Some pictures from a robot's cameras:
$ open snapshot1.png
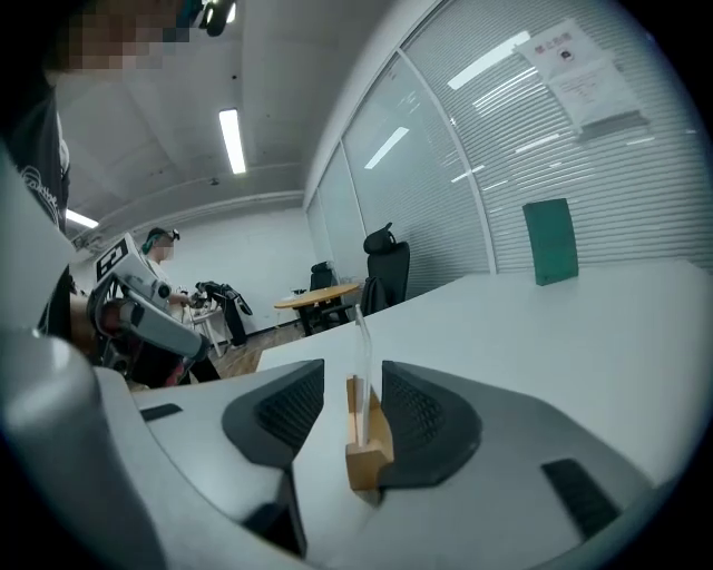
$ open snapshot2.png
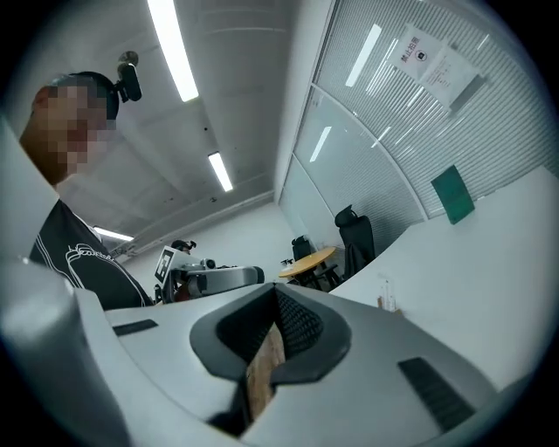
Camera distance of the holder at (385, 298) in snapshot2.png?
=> Approx. 0.9 feet.
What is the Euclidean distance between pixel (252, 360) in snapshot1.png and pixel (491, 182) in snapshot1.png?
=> Approx. 10.5 feet.
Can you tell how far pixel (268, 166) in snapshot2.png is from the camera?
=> Approx. 11.3 feet.
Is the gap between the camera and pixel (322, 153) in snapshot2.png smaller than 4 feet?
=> No.
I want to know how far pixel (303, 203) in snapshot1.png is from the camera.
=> Approx. 11.8 feet.
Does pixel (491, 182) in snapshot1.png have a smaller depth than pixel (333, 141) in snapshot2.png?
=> Yes.
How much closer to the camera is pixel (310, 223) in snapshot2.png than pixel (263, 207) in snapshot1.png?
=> 2.6 feet.
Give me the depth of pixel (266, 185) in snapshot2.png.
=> Approx. 14.0 feet.
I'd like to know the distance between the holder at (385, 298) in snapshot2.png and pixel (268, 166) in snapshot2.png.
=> Approx. 12.0 feet.
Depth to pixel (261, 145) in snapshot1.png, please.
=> Approx. 8.0 feet.
